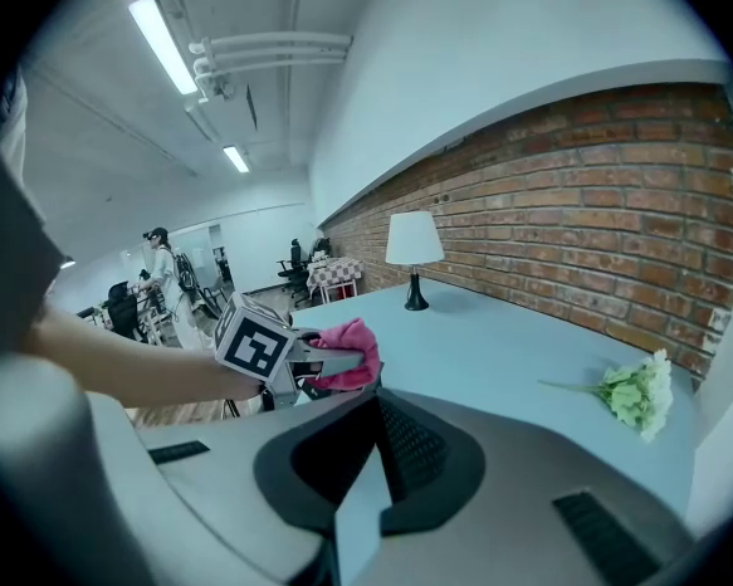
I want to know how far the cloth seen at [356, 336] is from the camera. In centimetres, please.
27.7
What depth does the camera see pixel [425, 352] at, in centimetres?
47.2
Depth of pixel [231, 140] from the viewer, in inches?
88.7
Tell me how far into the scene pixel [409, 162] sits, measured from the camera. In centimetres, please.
87.2
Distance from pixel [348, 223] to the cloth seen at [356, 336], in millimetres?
2298
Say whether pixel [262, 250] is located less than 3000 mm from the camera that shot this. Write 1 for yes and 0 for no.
0
